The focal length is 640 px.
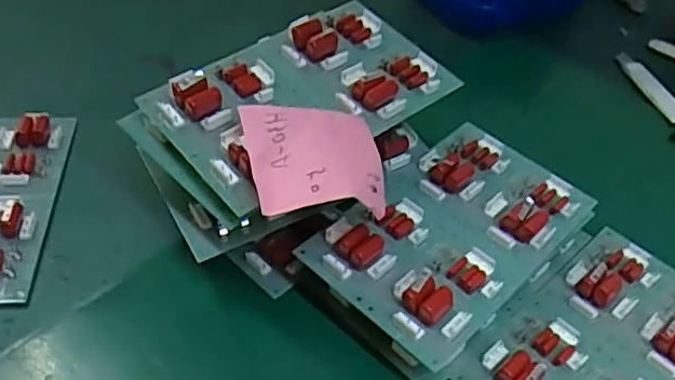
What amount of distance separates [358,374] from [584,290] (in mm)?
174

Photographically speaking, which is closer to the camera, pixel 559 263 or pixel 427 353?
pixel 427 353

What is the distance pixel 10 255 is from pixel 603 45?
2.031ft

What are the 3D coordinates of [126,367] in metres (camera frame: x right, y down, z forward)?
(-0.130, 0.110, 0.398)

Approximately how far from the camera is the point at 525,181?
1.538 ft

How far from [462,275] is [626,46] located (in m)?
0.446

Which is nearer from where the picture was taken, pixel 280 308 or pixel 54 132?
pixel 280 308

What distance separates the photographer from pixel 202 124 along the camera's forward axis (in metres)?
0.407

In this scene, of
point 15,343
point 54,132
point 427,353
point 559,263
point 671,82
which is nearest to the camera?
point 427,353

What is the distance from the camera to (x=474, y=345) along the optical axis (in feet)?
1.352

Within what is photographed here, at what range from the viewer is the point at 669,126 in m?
0.603

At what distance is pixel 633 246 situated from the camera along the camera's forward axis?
0.480 meters

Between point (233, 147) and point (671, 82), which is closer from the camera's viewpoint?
point (233, 147)

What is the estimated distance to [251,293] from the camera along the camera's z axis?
0.439 meters

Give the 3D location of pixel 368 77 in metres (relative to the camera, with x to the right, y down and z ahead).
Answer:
(0.021, -0.075, 0.425)

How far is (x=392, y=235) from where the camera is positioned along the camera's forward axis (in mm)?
421

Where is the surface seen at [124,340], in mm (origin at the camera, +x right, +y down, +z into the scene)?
(-136, 97, 412)

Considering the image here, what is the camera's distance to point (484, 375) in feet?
1.327

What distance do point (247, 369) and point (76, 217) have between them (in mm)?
190

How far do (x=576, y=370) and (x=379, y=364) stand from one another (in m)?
0.126

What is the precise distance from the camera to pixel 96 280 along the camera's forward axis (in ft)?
1.478

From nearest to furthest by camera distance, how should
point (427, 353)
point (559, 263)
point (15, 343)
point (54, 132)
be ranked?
1. point (427, 353)
2. point (15, 343)
3. point (559, 263)
4. point (54, 132)

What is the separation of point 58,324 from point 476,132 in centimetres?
32.8
